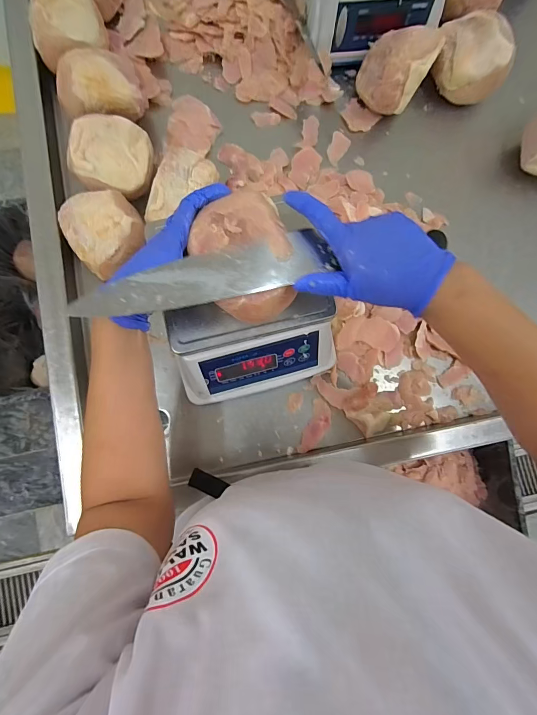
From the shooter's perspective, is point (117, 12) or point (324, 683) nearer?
point (324, 683)

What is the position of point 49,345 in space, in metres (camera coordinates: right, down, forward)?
(-0.315, -0.017, 0.508)

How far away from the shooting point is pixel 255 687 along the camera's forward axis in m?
0.164

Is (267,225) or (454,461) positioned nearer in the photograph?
(267,225)

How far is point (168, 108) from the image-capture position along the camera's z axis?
24.72 inches

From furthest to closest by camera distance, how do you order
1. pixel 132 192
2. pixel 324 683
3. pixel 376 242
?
pixel 132 192
pixel 376 242
pixel 324 683

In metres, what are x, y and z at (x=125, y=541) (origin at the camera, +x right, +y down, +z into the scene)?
(-0.121, 0.155, 0.297)

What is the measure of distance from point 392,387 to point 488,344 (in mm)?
281

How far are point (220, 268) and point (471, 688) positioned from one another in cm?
30.8

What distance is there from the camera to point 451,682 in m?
0.155

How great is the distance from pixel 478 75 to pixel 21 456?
1.688 m

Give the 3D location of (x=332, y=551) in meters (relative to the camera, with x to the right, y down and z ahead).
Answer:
(0.042, 0.126, 0.230)

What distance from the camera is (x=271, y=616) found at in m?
0.191

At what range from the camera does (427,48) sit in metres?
0.570

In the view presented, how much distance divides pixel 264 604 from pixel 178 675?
2.06 inches

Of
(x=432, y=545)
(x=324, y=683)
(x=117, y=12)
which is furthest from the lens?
(x=117, y=12)

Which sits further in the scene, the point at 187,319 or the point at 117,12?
the point at 117,12

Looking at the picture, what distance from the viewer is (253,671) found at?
170 mm

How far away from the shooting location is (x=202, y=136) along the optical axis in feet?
2.030

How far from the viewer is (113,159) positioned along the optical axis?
534mm

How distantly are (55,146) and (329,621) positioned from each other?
0.737 m

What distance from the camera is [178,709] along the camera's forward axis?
0.165m

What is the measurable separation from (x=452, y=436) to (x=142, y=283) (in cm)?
48.5
